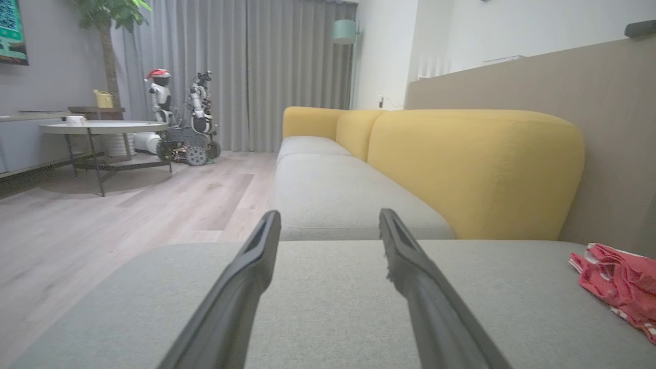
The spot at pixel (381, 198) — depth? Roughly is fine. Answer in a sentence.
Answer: The spot at pixel (381, 198) appears at a camera distance of 0.9 metres.
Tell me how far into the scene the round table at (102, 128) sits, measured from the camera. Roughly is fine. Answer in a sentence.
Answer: From the lens, the round table at (102, 128) is about 1.5 metres away.
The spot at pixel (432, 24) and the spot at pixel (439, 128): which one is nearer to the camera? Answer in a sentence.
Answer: Comparing the spot at pixel (432, 24) with the spot at pixel (439, 128), the nearer to the camera is the spot at pixel (439, 128).
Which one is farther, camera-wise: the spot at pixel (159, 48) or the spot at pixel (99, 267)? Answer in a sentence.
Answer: Of the spot at pixel (159, 48) and the spot at pixel (99, 267), the camera is farther from the spot at pixel (159, 48).
